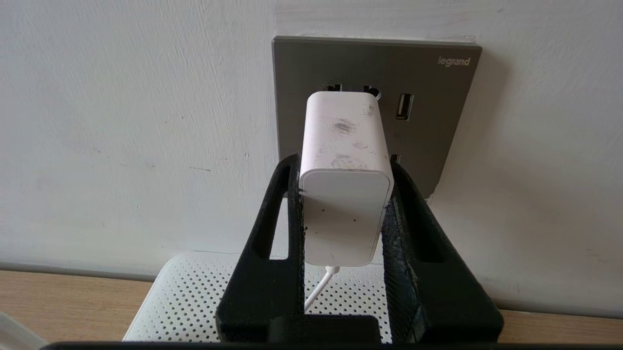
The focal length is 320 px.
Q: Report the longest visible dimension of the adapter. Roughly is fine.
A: 71mm
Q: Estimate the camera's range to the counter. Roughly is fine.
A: 255mm
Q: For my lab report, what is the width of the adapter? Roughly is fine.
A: 30mm
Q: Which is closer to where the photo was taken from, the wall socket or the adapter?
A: the adapter
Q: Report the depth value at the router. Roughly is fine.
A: 220mm
